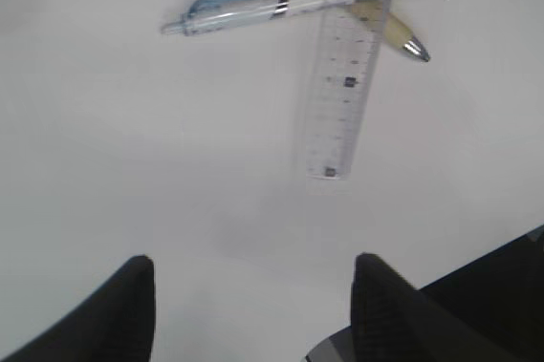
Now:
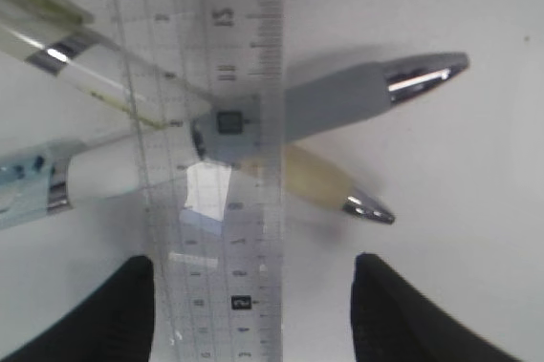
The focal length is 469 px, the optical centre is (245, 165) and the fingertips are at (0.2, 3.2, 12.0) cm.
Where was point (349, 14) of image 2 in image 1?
out of view
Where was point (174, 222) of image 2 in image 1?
[332, 26]
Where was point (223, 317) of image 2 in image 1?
[337, 91]
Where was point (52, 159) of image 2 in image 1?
out of view
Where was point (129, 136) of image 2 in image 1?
out of view
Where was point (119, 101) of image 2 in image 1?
out of view
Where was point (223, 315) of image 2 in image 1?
[338, 90]
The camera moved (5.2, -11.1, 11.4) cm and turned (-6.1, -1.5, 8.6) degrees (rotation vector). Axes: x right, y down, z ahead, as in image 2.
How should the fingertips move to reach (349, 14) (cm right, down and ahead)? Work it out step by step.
Match in image 1: out of view, so can't triangulate
Estimated depth: about 11.0 cm
Right of the camera = (x - centre x) * depth / focal length = (349 - 245) * 11.0 / 469 = 2.4 cm
Down from the camera = (y - centre y) * depth / focal length = (14 - 165) * 11.0 / 469 = -3.5 cm
From the fingertips = (right, down, depth) - fingertips = (2.4, -3.5, 11.0) - (0.2, 3.2, 12.0) = (2.2, -6.7, -1.0) cm
Between the fingers? no
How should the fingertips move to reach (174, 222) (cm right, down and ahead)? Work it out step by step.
Match in image 1: (332, 26)
Lens distortion: small
With the camera's turn undone = (332, 26) rotated by (6.1, 1.5, -8.6) degrees = (322, -44)
Disparity in y = -44 - 222 = -266 px
Pixels from centre = -44 - 165 = -209 px
Depth = (focal length * move down - pixels from centre * move ahead) / disparity = (469 * (-11.1) - (-209) * 11.4) / (-266) = (-5205.9 - (-2382.6)) / (-266) = -2823.3 / (-266) = 10.6 cm
Right of the camera = (x - centre x) * depth / focal length = (174 - 245) * 10.6 / 469 = -1.6 cm
Down from the camera = (y - centre y) * depth / focal length = (222 - 165) * 10.6 / 469 = 1.3 cm
From the fingertips = (right, down, depth) - fingertips = (-1.6, 1.3, 10.6) - (0.2, 3.2, 12.0) = (-1.8, -1.9, -1.4) cm
Between the fingers? no
